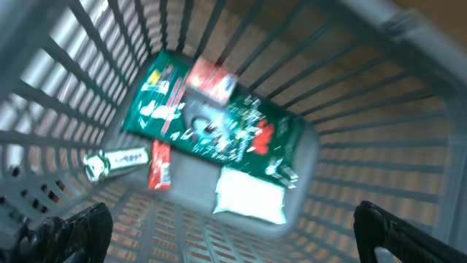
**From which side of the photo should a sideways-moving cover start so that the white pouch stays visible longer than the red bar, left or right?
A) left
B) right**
A) left

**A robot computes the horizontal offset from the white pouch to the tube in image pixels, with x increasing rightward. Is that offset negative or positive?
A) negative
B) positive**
A) negative

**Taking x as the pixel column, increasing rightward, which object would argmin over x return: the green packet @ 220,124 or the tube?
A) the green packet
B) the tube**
B) the tube

